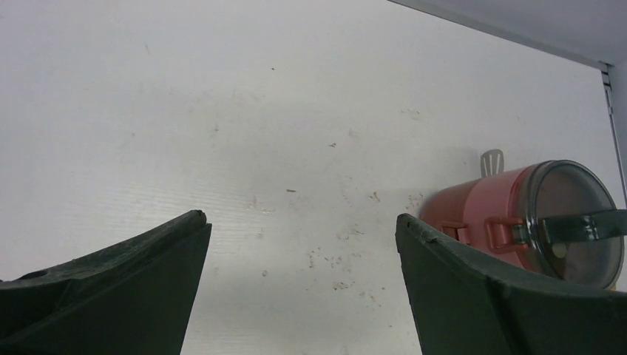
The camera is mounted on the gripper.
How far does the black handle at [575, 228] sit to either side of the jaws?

25.6 centimetres right

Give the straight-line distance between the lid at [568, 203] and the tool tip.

approx. 33.4 centimetres

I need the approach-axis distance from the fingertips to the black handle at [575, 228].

approx. 7.7 centimetres

